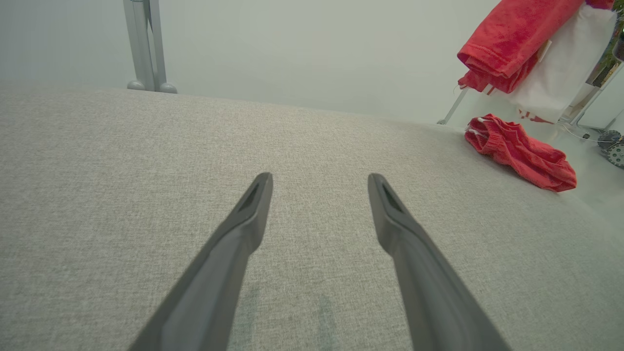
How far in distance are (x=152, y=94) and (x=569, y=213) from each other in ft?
1.961

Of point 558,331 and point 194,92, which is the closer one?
point 558,331

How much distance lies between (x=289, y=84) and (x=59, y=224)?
59.5 centimetres

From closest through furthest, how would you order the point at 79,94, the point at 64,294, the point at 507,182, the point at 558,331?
the point at 64,294 → the point at 558,331 → the point at 79,94 → the point at 507,182

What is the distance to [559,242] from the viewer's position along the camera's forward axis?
0.866ft

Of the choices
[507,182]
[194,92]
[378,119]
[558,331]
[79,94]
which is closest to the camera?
[558,331]

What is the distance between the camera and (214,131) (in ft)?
0.849

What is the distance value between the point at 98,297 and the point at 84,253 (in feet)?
0.101

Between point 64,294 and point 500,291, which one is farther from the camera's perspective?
point 500,291

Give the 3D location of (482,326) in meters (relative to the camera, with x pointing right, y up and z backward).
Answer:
(0.037, -0.035, -0.050)

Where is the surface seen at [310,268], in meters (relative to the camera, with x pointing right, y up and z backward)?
(-0.001, -0.069, -0.163)

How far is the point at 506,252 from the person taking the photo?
22.5cm

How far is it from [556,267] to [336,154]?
255 mm

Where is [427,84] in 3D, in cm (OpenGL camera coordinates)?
(37.6, 27.7, -77.9)

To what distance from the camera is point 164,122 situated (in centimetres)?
25.3

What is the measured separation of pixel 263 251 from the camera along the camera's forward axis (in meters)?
0.164

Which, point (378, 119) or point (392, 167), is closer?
point (392, 167)

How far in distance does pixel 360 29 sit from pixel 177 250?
2.161 ft

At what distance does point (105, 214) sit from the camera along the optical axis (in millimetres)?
155

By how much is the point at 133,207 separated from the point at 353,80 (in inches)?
25.97

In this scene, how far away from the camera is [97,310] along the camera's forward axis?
0.385 ft

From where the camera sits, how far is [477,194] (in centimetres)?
28.6

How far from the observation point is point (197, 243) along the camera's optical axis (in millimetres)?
157
